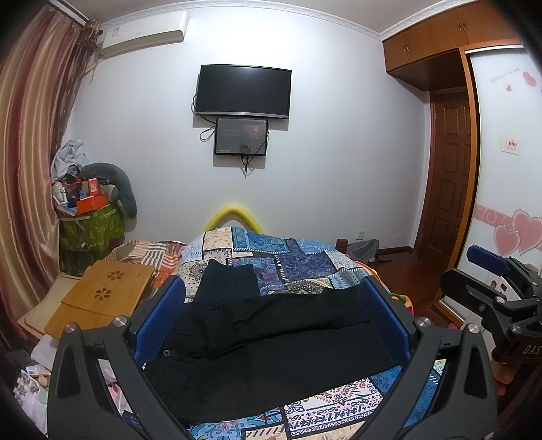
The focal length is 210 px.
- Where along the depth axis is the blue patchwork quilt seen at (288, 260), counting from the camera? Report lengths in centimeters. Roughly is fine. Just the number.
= 86
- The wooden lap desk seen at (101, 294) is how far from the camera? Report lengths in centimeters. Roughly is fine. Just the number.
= 53
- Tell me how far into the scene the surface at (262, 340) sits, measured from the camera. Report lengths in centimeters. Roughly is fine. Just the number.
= 40
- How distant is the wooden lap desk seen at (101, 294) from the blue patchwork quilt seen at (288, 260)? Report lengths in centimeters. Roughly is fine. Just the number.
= 77
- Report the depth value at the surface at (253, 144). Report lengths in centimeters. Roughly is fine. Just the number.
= 149
